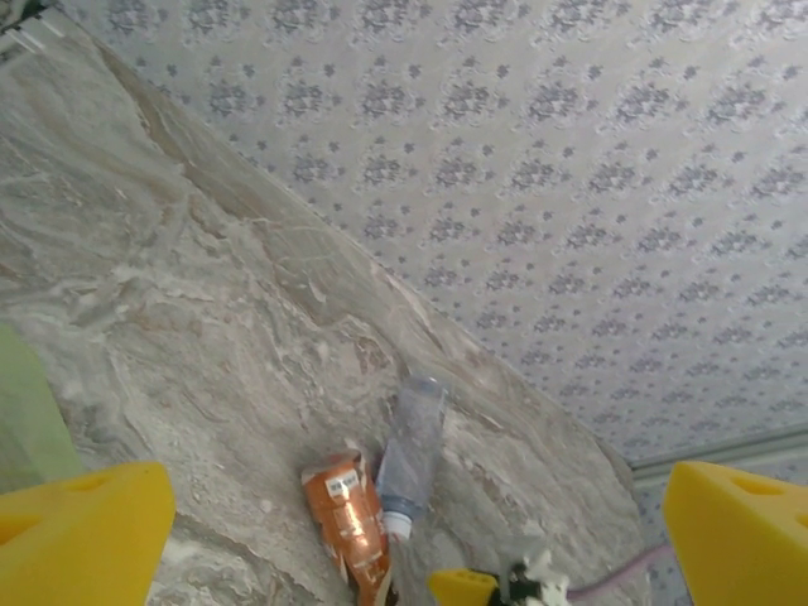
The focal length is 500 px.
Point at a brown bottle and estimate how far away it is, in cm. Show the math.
Pixel: (337, 485)
Opposite edges: (324, 542), (381, 524)
Size in the image = √((381 - 324)² + (542 - 524)²) = 60 px
True size ≈ 5.0 cm
Distance = focal length × true size / size in the image = 500 × 5.0 / 60 = 41.7 cm
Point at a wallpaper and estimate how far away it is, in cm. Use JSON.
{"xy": [578, 171], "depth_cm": 55.1}
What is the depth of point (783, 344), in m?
0.711
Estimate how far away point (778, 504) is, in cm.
7.1
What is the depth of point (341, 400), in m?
0.526
